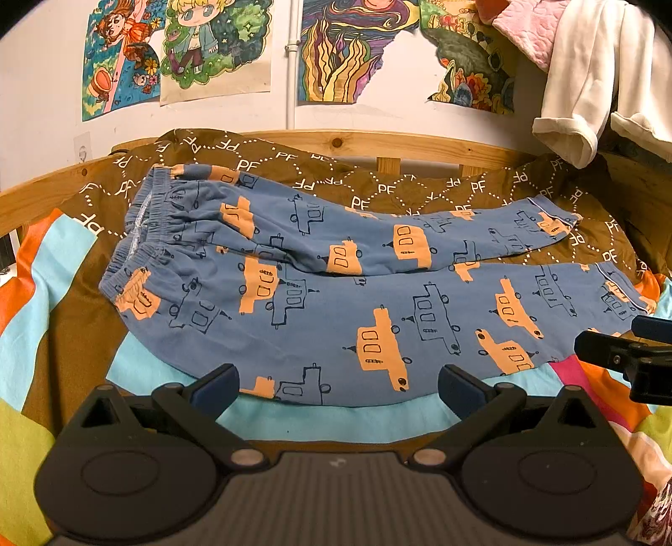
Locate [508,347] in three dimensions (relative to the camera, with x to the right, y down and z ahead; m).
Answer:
(0.172, 0.058, 0.281)

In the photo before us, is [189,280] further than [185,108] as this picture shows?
No

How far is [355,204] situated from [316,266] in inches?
8.02

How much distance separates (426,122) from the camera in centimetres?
61.3

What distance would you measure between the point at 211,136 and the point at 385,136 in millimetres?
334

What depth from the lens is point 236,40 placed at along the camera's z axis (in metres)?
0.482

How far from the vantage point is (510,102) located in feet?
1.933

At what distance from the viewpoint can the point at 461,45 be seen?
516 millimetres

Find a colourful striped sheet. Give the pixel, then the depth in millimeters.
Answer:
[336,420], 226 millimeters

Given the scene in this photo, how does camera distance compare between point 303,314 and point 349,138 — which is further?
point 349,138

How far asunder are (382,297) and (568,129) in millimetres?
423

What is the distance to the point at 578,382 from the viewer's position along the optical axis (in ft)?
0.756

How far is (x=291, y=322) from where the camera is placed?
30.1cm

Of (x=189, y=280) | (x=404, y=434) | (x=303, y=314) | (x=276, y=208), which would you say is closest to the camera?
(x=404, y=434)

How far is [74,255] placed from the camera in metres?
0.199

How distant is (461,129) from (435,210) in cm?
27.1

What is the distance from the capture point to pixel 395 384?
25.7cm

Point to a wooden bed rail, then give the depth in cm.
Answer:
(420, 145), 58.0 cm

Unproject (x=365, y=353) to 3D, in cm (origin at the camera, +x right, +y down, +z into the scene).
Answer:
(2.4, 5.8, 28.3)
